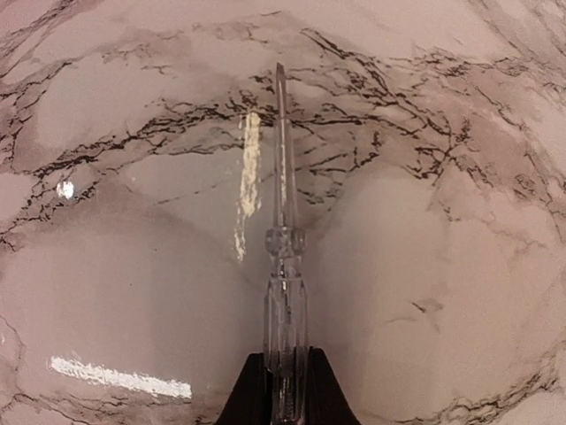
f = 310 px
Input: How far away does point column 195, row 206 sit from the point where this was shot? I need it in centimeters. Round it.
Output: 10
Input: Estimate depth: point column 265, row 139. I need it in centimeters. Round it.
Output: 10
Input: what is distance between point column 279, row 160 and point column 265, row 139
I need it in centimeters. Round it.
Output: 1
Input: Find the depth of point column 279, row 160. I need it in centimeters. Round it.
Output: 10
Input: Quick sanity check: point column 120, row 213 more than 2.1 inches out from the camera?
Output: Yep
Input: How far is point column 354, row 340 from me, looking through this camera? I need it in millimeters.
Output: 97
